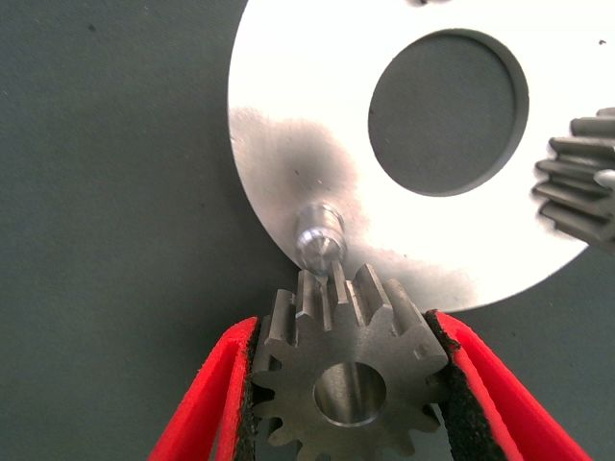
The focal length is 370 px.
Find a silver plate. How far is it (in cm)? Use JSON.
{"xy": [310, 58], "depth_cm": 10.6}
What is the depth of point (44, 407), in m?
0.155
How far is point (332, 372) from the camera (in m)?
0.086
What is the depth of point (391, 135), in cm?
12.0
